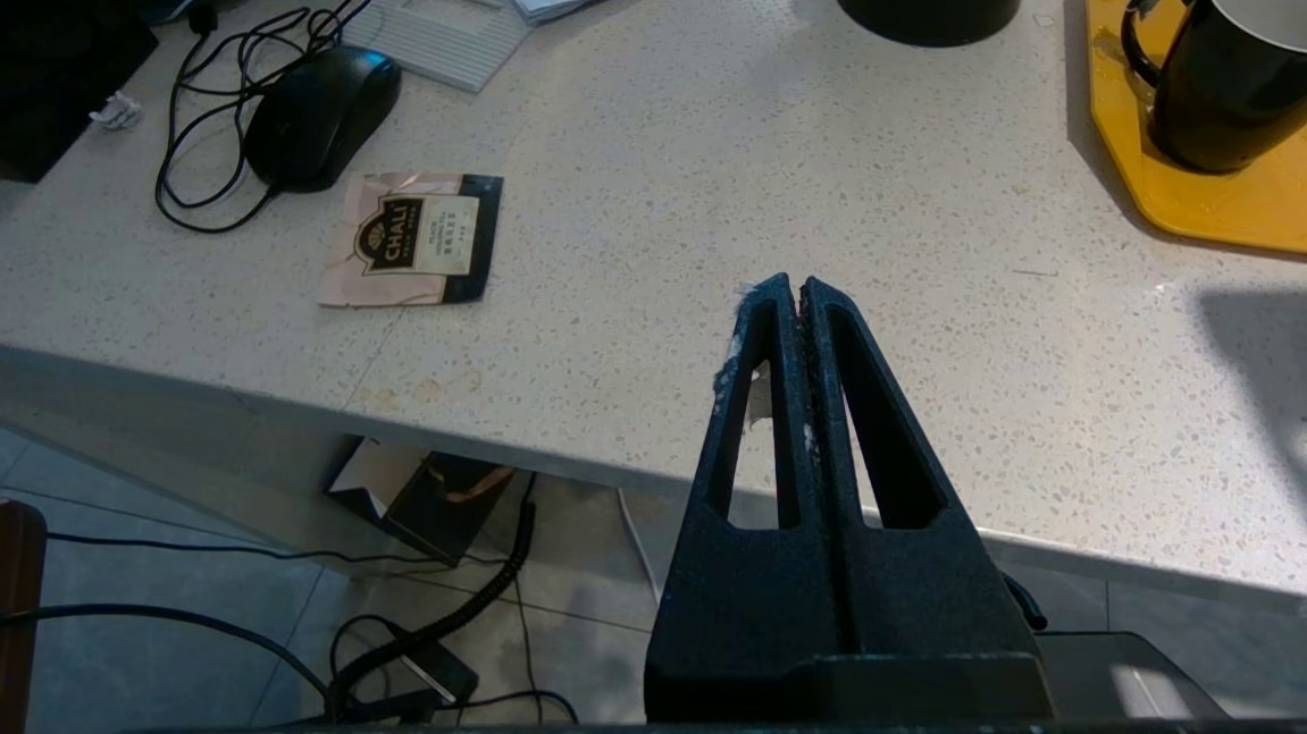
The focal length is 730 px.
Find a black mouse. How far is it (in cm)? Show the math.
Position in the image: (325, 106)
Endpoints: (276, 82), (359, 146)
Size in the image = sqrt((359 - 276)**2 + (146 - 82)**2) = 105 px
True size ~ 6.8 cm
Distance = focal length * true size / size in the image = 730 * 6.8 / 105 = 47.3 cm
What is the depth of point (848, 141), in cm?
46.2
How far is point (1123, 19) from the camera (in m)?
0.432
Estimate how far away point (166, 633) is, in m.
1.206
